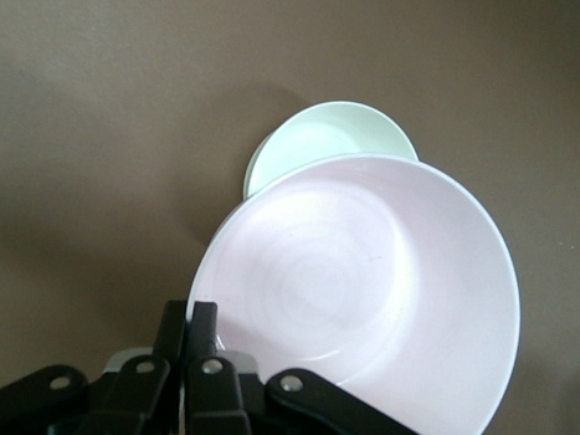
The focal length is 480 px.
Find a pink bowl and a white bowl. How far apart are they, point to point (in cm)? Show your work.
Pink bowl: at (365, 292), depth ≈ 19.8 cm
White bowl: at (330, 133), depth ≈ 32.2 cm
Difference in the image plane ≈ 7.1 cm
Depth difference = 32.2 − 19.8 = 12.4 cm
Distance = √(difference in the image plane² + depth difference²) = √(7.1² + 12.4²) = 14.3 cm
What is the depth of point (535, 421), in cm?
40.4
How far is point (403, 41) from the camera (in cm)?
34.8
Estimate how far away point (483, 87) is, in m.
0.37
